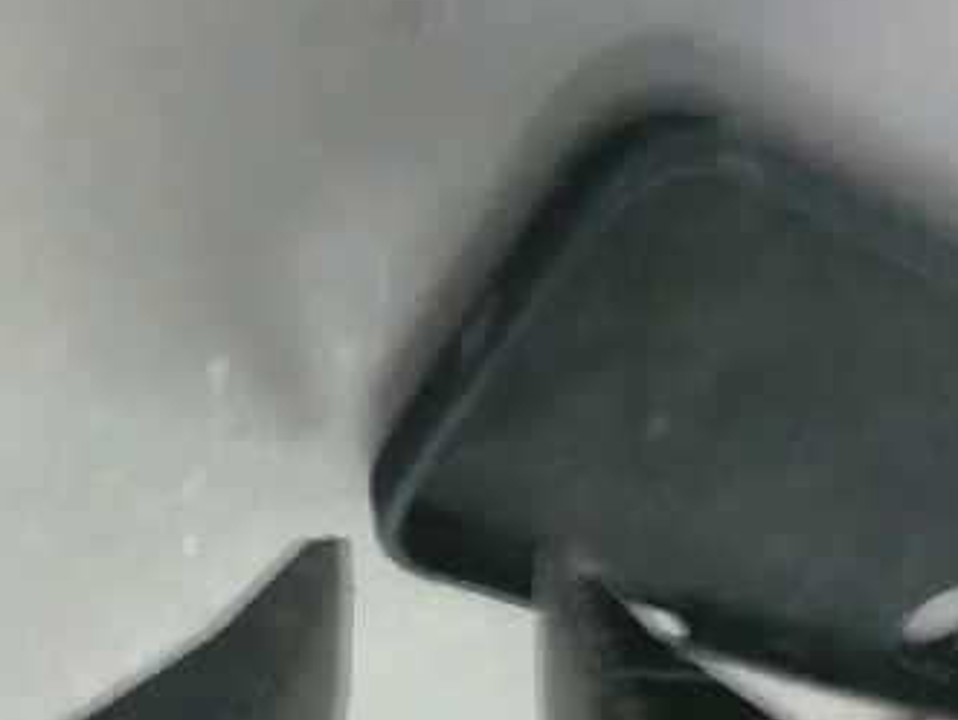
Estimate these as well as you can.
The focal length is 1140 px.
[INFO] Euclidean distance to the black case at 823,451 from fingertips: 69mm.
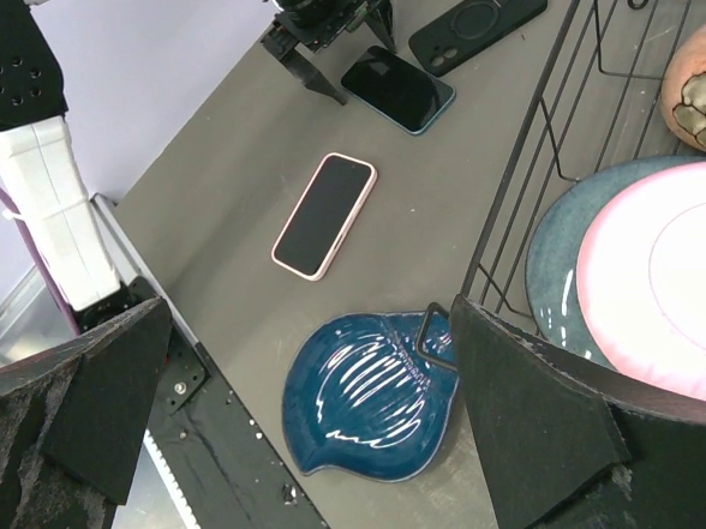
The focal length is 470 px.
[INFO] Euclidean distance to the glossy pink plate at 658,278 from fingertips: 302mm.
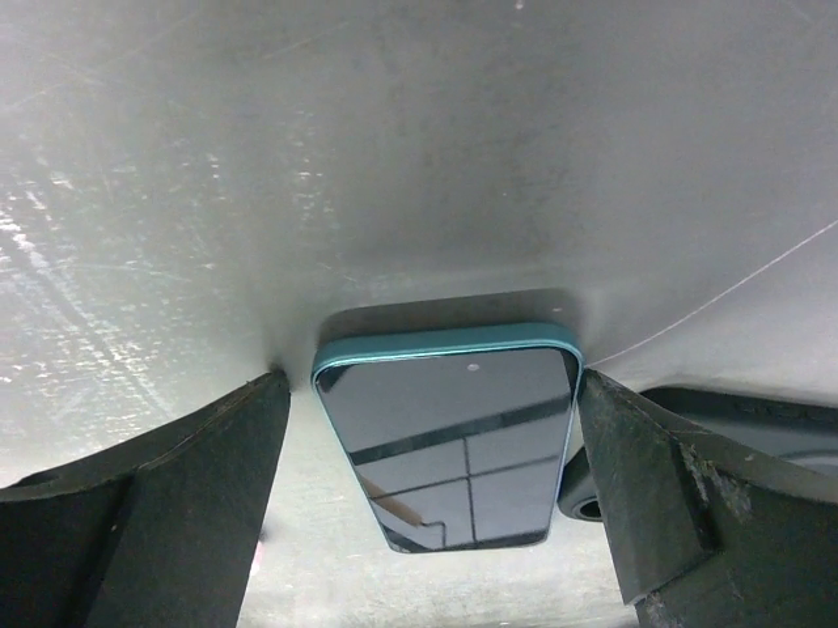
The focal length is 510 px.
[INFO] Euclidean distance to the teal phone at 445,438 from fingertips: 24mm.
